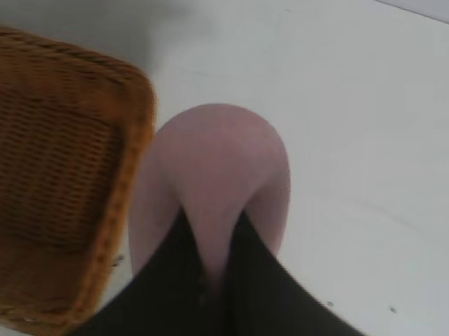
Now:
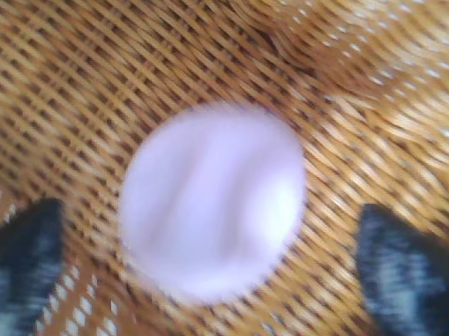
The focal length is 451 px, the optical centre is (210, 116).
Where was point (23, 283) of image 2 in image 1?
on the gripper
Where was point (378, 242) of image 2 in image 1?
on the gripper
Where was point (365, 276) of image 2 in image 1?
on the gripper
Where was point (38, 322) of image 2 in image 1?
on the gripper
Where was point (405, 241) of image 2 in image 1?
on the gripper
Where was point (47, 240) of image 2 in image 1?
on the gripper
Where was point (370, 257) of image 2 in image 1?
on the gripper
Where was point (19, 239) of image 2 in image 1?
on the gripper
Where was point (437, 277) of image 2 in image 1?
on the gripper
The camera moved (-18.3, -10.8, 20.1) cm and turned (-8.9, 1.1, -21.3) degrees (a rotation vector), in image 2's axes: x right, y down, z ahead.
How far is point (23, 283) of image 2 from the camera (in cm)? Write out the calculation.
Same point in image 1: it moves with the camera, so can't triangulate
Depth by eye ~ 9.7 cm
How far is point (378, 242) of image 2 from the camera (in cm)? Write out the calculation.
Same point in image 1: it moves with the camera, so can't triangulate
Depth by eye ~ 10.7 cm
